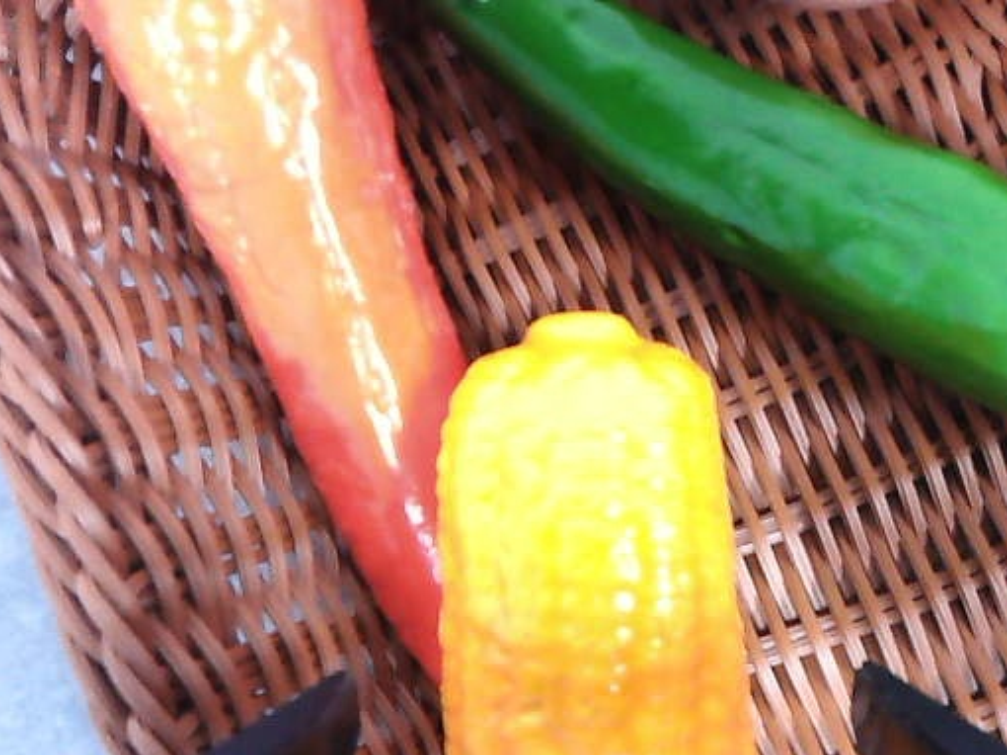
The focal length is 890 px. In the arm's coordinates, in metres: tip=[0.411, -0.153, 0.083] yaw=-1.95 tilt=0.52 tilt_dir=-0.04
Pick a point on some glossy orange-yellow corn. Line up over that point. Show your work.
Glossy orange-yellow corn: pixel (595, 653)
Spot straight below the gripper: (616, 691)
Offset right in the image ≈ -0.003 m
Offset up in the image ≈ 0.005 m
Image right, in the arm's axes = (cos(yaw), sin(yaw)) = (cos(-1.95), sin(-1.95)) = (-0.370, -0.929)
Image up, in the arm's axes = (-sin(yaw), cos(yaw)) = (0.929, -0.370)
Move = offset right × image right + offset up × image up = -0.003 × (-0.370, -0.929) + 0.005 × (0.929, -0.370) = (0.006, 0.001) m
Target = tip + move = (0.411, -0.153) + (0.006, 0.001) = (0.417, -0.152) m
Length of the move = √(0.006² + 0.001²) = 0.006 m
Lined up before moving (within 0.02 m)? 0.006 < 0.02, so yes
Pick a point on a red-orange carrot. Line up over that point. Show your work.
Red-orange carrot: pixel (309, 255)
Spot straight below the gripper: (616, 691)
Offset right in the image ≈ -0.047 m
Offset up in the image ≈ 0.065 m
Image right, in the arm's axes = (cos(yaw), sin(yaw)) = (cos(-1.95), sin(-1.95)) = (-0.370, -0.929)
Image up, in the arm's axes = (-sin(yaw), cos(yaw)) = (0.929, -0.370)
Move = offset right × image right + offset up × image up = -0.047 × (-0.370, -0.929) + 0.065 × (0.929, -0.370) = (0.078, 0.020) m
Target = tip + move = (0.411, -0.153) + (0.078, 0.020) = (0.489, -0.133) m
Length of the move = √(0.078² + 0.020²) = 0.081 m
Lined up before moving (within 0.02 m)? 0.081 ≥ 0.02, so no
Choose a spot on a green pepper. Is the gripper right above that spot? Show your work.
Green pepper: pixel (852, 220)
Spot straight below the gripper: (616, 691)
Offset right in the image ≈ 0.035 m
Offset up in the image ≈ 0.070 m
Image right, in the arm's axes = (cos(yaw), sin(yaw)) = (cos(-1.95), sin(-1.95)) = (-0.370, -0.929)
Image up, in the arm's axes = (-sin(yaw), cos(yaw)) = (0.929, -0.370)
Move = offset right × image right + offset up × image up = 0.035 × (-0.370, -0.929) + 0.070 × (0.929, -0.370) = (0.052, -0.058) m
Target = tip + move = (0.411, -0.153) + (0.052, -0.058) = (0.463, -0.211) m
Length of the move = √(0.052² + (-0.058)²) = 0.078 m
Lined up (within 0.02 m)? 0.078 ≥ 0.02, so no
